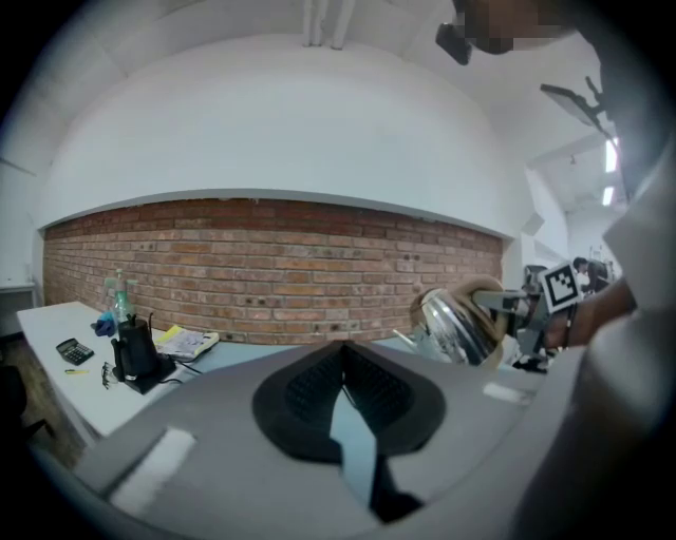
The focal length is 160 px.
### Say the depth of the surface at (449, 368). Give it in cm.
6.4

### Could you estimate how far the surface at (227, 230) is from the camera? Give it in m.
0.615

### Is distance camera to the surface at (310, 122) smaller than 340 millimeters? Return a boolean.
false

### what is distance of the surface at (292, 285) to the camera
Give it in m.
0.680

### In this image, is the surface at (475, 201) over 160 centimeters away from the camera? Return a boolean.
false

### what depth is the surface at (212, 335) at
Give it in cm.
57.2

